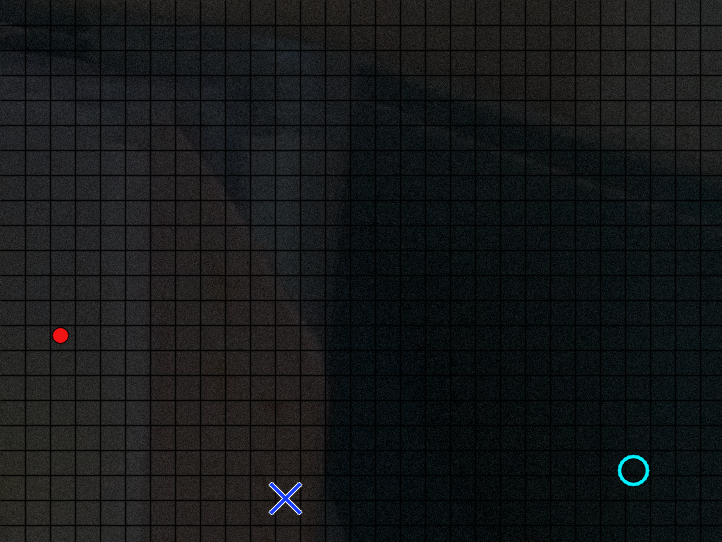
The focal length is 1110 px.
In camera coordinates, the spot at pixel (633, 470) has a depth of 0.098 m.
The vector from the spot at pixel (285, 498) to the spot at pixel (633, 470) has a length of 0.034 m.
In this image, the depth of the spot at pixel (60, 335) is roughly 0.123 m.
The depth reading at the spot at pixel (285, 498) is 0.081 m.
